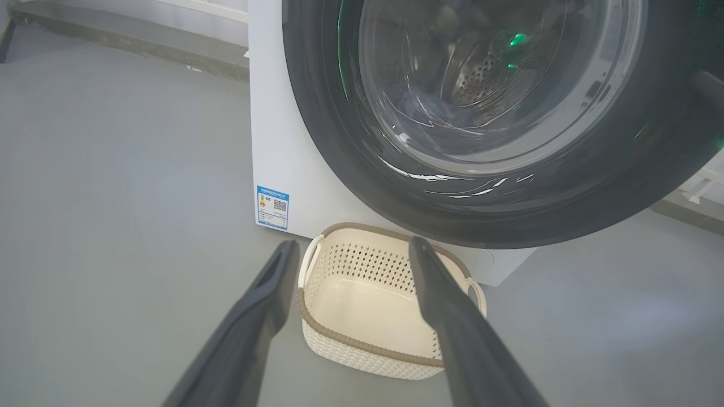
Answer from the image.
Is it the basket at x=362, y=345 or the dark floor strip at x=112, y=47 that's closer to the camera?
the basket
What's the camera's distance to the spot at pixel x=198, y=296, in inches? No need to be exact. Write numbers in words.
nineteen inches
Depth check: is the spot at pixel x=637, y=236 in front of the spot at pixel x=129, y=198 from the camera's point of view?
no
I'd like the distance from the camera to the spot at pixel x=406, y=27. Give it in inches. No need to be exact. Write numbers in words.
fourteen inches
Is the spot at pixel x=533, y=109 more than 24 inches from where the picture was taken?
no
